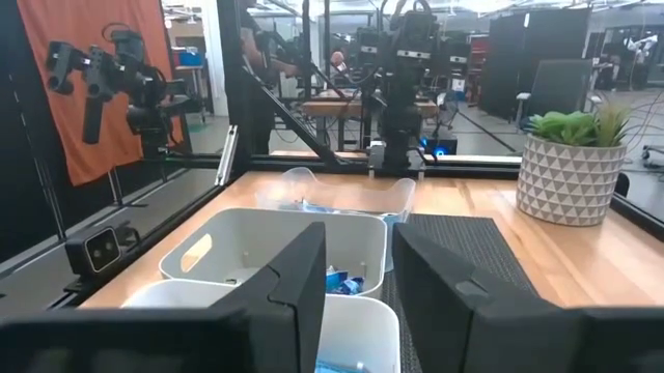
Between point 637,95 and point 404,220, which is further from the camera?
point 637,95

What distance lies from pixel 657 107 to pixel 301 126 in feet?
15.857

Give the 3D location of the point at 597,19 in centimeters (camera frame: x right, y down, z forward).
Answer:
(314.0, -196.0, 392.6)

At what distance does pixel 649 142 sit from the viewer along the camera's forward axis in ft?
11.806

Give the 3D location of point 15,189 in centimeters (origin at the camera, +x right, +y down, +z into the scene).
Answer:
(-192.8, 2.9, 201.5)

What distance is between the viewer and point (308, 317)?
7.2cm

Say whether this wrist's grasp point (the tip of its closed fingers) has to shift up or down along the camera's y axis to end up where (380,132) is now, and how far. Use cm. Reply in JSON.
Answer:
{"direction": "up", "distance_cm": 13.3}

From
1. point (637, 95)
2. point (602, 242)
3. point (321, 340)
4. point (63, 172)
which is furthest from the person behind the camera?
point (637, 95)

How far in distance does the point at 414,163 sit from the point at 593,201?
0.325 meters

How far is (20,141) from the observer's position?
2.036 meters

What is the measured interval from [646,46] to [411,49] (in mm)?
4813

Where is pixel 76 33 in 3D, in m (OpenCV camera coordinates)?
(-1.764, -1.040, 2.283)

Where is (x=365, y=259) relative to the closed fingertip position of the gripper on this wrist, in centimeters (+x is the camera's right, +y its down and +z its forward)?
(2.7, 6.5, 26.5)

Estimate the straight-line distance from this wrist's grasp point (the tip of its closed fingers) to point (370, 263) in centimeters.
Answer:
26.9

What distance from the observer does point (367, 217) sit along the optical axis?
36.4 centimetres

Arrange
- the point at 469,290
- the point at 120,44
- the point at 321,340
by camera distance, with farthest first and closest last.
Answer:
the point at 120,44
the point at 321,340
the point at 469,290

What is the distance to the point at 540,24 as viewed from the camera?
12.770ft

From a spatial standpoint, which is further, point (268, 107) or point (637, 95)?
point (637, 95)

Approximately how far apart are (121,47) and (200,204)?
403 millimetres

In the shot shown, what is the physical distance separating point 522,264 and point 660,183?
3607 mm

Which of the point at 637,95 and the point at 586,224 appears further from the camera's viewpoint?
the point at 637,95

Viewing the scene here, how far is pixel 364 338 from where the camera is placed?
246 millimetres

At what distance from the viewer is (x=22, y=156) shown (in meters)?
2.052

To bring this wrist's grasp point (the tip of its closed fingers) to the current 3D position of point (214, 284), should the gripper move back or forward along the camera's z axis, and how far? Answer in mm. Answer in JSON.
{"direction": "forward", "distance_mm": 151}

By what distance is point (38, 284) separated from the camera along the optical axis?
1.844 metres

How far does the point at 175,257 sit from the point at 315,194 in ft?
1.171

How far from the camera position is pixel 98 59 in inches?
24.69
